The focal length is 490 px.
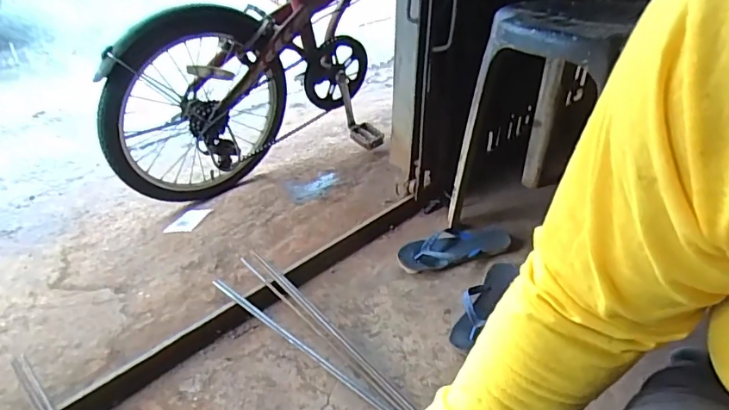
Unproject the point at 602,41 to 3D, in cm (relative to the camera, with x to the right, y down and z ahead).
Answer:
(32.0, -21.9, 66.9)

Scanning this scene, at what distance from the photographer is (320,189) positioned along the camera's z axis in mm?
1211

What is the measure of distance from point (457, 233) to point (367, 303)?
259mm

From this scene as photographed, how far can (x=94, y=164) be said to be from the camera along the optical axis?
1776 mm

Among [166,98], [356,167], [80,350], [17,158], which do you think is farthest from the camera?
[17,158]

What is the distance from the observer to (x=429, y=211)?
3.585 ft

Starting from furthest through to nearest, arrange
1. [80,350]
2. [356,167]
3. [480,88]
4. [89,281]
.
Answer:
[356,167], [89,281], [480,88], [80,350]

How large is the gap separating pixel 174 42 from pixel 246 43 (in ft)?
0.523

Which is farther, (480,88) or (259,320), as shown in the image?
(480,88)

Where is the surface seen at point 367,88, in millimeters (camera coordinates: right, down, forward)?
(14, -546, 2306)

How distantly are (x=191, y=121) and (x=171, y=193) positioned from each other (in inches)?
7.95

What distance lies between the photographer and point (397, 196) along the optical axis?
1.136 m

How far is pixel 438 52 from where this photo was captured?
0.931m

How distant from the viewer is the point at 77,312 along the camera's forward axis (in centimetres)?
86.6

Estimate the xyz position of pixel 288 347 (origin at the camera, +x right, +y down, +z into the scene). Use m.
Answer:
(-0.119, 0.223, 0.759)

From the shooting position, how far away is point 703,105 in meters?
0.169

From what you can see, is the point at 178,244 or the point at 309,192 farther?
the point at 309,192

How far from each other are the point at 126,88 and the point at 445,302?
76.7cm

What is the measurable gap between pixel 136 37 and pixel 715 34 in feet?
3.351

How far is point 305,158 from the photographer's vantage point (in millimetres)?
1458

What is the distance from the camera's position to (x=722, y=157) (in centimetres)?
16.9

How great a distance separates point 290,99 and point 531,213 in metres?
1.379

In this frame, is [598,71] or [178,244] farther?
[178,244]
